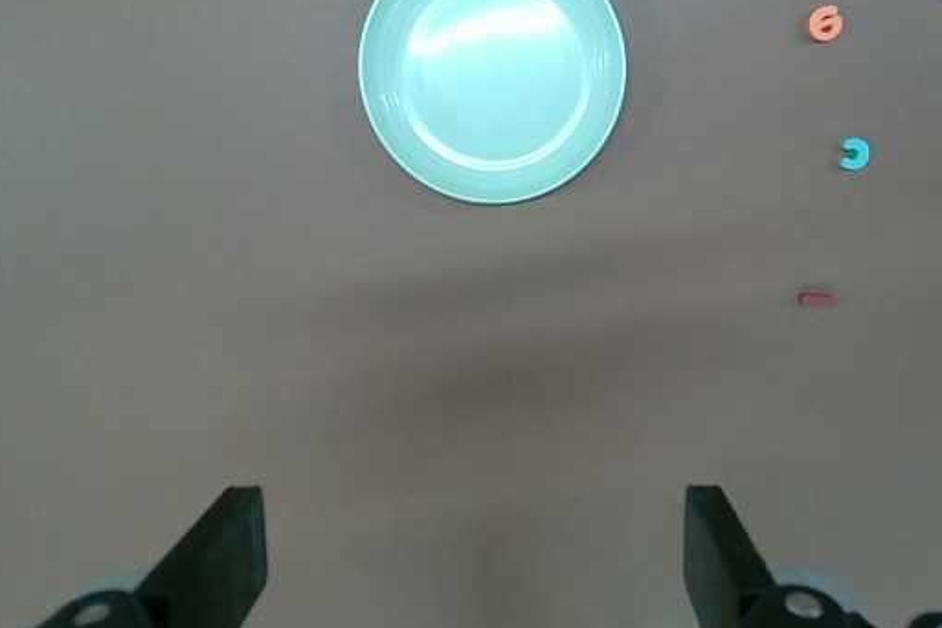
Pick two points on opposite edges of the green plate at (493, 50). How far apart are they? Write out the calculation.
Physical size ≈ 19.6 cm
Edge pixels: (360, 67), (625, 67)
Size in the image = 625 - 360 = 265 px
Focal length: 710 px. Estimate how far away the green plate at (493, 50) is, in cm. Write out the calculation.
Depth = focal length · physical size / size in the image = 710 · 19.6 / 265 = 52.5 cm
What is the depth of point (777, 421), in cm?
60.3
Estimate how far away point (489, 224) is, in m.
0.570
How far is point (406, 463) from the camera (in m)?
0.602
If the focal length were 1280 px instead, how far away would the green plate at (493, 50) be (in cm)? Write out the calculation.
Depth = focal length · physical size / size in the image = 1280 · 19.6 / 265 = 94.7 cm
